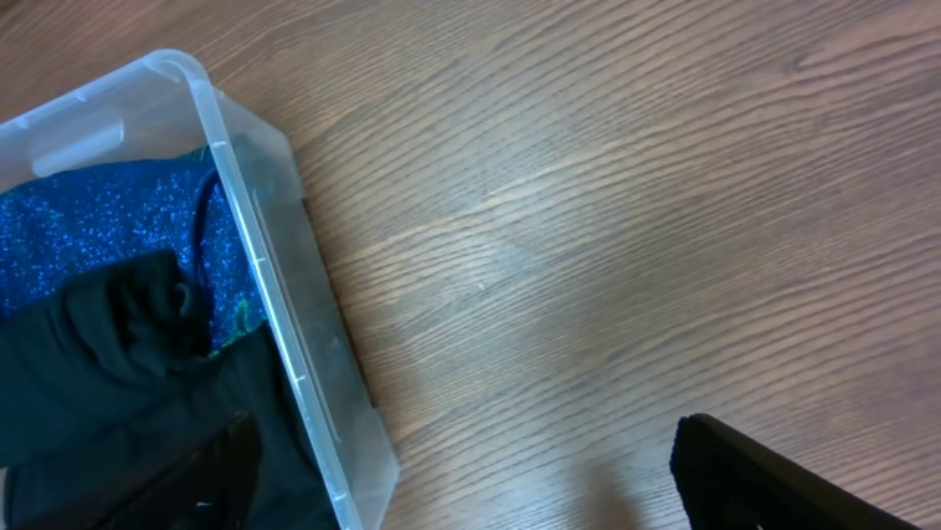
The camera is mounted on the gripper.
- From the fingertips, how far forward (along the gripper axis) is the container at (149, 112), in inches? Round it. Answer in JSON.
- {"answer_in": 12}
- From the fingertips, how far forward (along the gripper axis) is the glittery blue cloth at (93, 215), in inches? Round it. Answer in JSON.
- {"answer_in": 10}
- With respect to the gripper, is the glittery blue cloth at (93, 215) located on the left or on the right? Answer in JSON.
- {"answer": "left"}
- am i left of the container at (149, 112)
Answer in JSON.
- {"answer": false}
